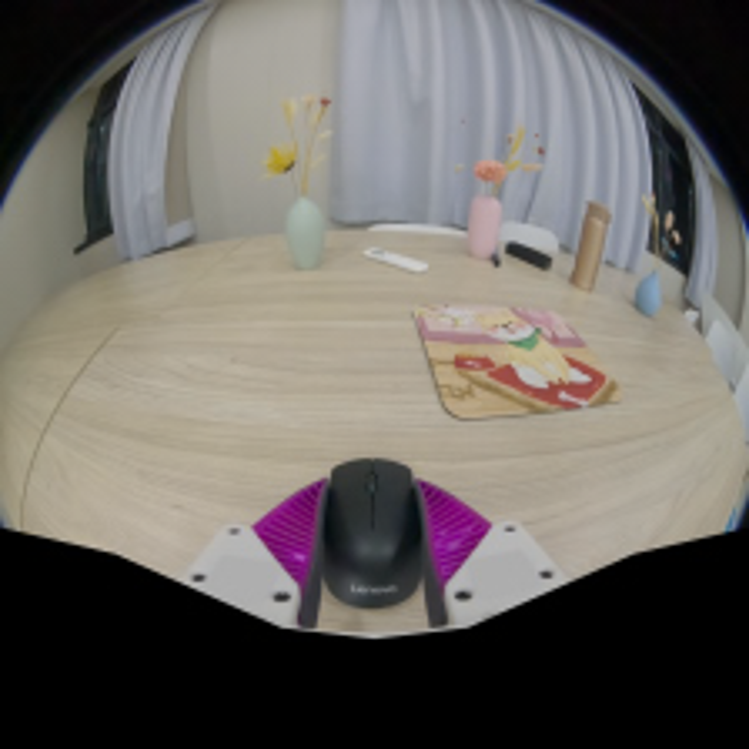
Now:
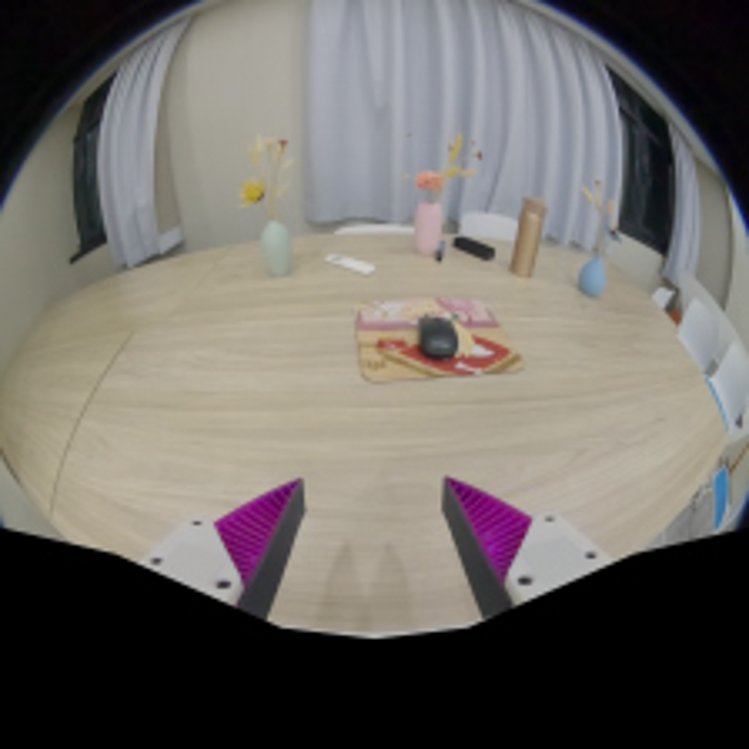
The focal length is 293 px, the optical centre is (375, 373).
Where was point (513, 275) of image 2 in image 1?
[574, 288]
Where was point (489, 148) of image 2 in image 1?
[528, 155]
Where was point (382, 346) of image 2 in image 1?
[462, 365]
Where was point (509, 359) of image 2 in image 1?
[608, 386]
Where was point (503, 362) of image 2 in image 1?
[603, 391]
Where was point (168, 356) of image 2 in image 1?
[153, 361]
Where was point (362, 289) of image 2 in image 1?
[417, 289]
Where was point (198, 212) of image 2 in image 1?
[212, 204]
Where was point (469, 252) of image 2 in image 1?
[523, 259]
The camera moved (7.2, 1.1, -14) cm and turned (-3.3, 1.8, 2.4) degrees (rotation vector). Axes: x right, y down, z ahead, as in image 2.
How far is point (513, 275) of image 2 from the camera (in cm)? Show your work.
In image 1: (574, 288)
Lens distortion: too large to triangulate
Depth ~ 67.0 cm
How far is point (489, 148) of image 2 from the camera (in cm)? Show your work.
In image 1: (528, 155)
Lens distortion: too large to triangulate
Depth ~ 95.3 cm
